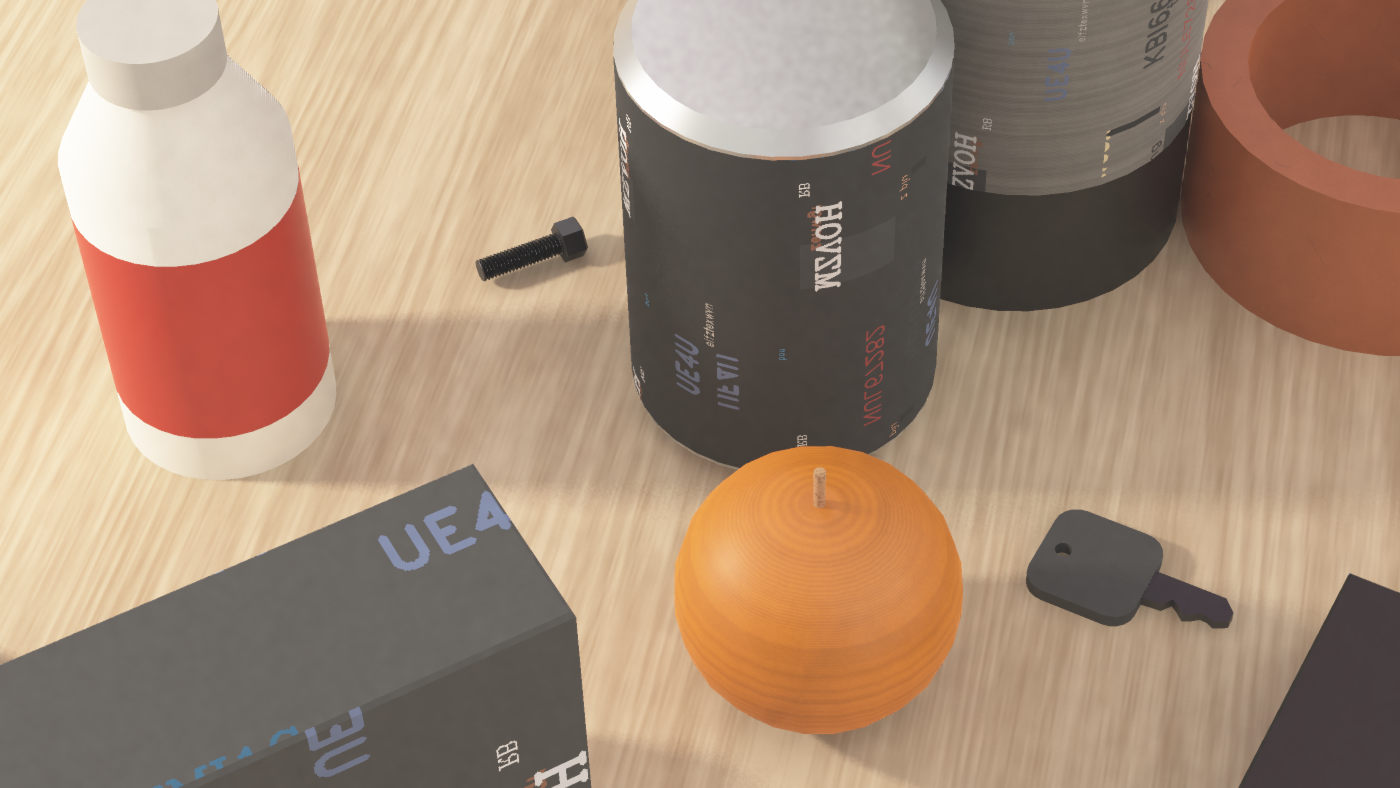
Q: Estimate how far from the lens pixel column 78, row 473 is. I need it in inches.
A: 26.4
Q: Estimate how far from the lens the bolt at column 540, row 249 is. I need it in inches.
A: 27.9
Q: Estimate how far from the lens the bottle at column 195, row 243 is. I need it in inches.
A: 24.0
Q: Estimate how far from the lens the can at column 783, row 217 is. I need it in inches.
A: 23.5
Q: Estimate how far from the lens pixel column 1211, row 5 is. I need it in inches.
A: 30.5
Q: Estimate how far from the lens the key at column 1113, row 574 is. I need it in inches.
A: 25.1
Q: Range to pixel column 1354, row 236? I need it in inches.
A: 26.0
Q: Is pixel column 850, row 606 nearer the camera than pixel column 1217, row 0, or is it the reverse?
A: pixel column 850, row 606
